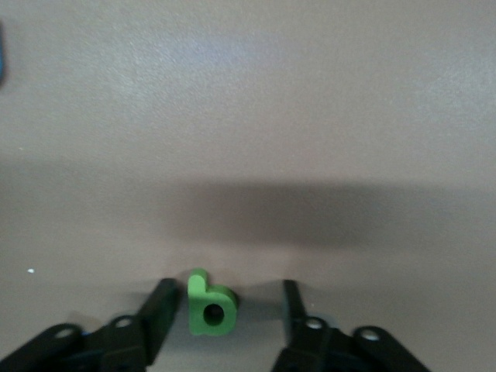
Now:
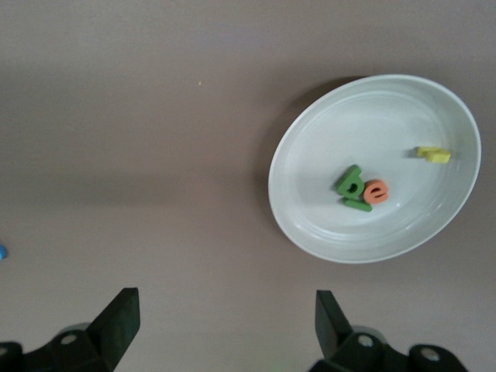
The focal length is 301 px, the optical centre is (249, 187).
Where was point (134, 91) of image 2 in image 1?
out of view
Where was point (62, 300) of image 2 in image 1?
out of view
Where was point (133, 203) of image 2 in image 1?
[434, 253]
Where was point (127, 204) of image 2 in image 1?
[421, 254]
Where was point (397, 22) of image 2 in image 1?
out of view
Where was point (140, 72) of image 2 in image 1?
out of view
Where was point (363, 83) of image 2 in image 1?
out of view
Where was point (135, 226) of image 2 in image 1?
[418, 309]
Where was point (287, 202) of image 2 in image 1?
out of view
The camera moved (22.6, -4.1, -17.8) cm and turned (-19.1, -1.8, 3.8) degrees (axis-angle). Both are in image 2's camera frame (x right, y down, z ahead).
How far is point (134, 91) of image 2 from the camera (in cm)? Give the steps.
Same point in image 1: out of view, so can't triangulate
Depth: about 27.2 cm
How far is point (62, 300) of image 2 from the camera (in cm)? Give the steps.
Same point in image 1: out of view, so can't triangulate
Depth: about 39.7 cm
